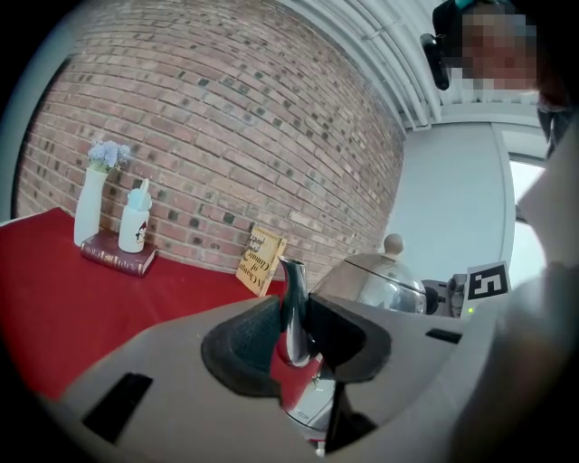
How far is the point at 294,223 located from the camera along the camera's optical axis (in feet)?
2.178

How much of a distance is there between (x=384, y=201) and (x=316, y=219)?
0.784 m

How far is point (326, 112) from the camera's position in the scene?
59.9cm

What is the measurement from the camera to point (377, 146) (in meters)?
0.872

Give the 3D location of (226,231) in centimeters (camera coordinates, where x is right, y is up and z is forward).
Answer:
(-25.5, -0.2, 51.7)

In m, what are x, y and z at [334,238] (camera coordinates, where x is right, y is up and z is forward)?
(0.270, -0.048, 0.826)

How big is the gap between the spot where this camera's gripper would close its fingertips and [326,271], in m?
0.815

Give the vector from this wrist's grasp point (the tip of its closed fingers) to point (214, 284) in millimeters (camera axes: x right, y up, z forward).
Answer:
(-279, -139, 326)

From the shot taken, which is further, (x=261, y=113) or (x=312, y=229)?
(x=312, y=229)

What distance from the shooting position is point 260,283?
484mm

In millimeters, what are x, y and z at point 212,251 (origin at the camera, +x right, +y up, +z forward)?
(-316, -85, 504)

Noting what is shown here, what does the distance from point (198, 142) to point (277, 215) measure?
43.1cm

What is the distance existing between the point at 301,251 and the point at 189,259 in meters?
0.526

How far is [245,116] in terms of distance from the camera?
1.439 feet

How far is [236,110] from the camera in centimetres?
41.6

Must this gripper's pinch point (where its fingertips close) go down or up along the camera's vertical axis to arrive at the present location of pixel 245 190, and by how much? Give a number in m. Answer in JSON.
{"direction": "up", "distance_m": 0.214}

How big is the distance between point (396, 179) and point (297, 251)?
4.154ft

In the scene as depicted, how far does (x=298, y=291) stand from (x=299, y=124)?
0.714 m

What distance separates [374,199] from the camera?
96.5 cm

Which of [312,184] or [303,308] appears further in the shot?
[312,184]

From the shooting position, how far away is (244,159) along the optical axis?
0.487m

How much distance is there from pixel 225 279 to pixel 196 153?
19.28 inches

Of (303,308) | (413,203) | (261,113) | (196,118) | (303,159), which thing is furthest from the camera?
(413,203)

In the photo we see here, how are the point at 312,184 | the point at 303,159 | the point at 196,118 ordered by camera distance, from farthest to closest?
the point at 312,184 → the point at 303,159 → the point at 196,118

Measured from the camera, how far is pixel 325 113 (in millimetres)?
599

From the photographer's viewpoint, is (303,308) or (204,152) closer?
(303,308)

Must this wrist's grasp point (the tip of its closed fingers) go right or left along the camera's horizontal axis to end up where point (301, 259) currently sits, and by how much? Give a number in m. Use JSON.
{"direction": "right", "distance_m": 0.052}
